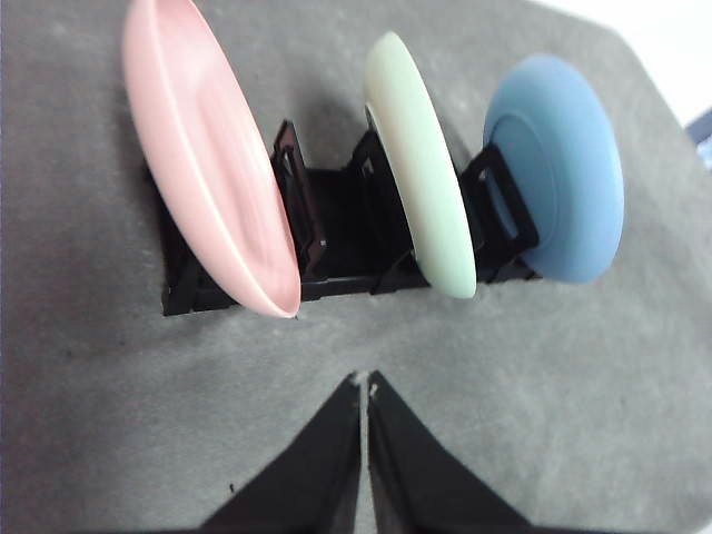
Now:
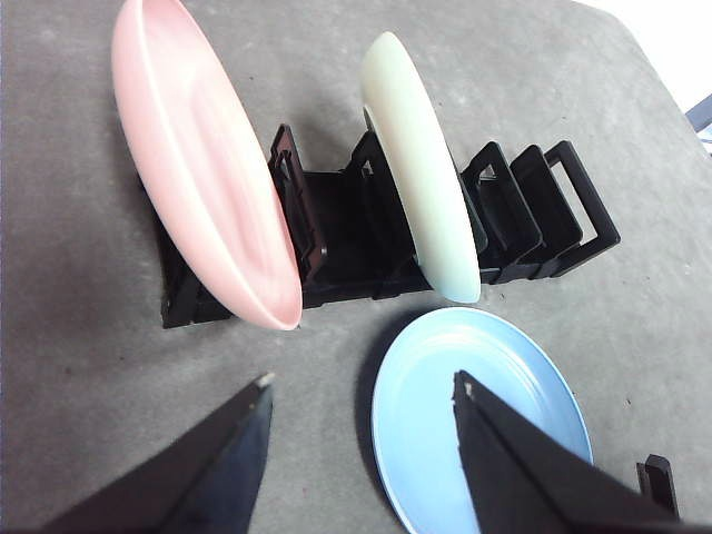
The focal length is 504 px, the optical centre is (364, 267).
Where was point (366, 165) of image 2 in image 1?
[367, 163]
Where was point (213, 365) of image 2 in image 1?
[211, 353]
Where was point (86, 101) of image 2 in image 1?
[93, 94]
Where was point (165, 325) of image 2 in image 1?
[165, 312]
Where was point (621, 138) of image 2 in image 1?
[619, 146]
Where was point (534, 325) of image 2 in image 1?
[530, 325]
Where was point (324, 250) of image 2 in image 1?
[323, 242]
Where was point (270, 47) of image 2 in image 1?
[275, 47]
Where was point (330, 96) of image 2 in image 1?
[333, 96]
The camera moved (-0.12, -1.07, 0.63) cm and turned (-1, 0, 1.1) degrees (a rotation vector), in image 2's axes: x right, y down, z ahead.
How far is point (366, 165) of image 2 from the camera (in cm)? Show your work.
Same point in image 1: (367, 163)
Lens distortion: small
Corrected for the turn = (367, 163) rotated by (1, 0, -1.1) degrees = (365, 154)
Disparity in y = 154 - 165 = -11 px
Pixels from centre = 154 - 267 = -113 px
Depth = (focal length * move down - pixels from centre * move ahead) / disparity = (504 * (-1.07) - (-113) * 0.63) / (-11) = (-539.28 - (-71.19)) / (-11) = -468.09 / (-11) = 42.6 cm
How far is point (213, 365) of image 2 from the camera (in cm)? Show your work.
Same point in image 1: (211, 353)
Lens distortion: small
Corrected for the turn = (211, 353) rotated by (1, 0, -1.1) degrees = (213, 347)
Disparity in y = 347 - 365 = -18 px
Pixels from centre = 347 - 267 = 80 px
Depth = (focal length * move down - pixels from centre * move ahead) / disparity = (504 * (-1.07) - 80 * 0.63) / (-18) = (-539.28 - 50.4) / (-18) = -589.68 / (-18) = 32.8 cm
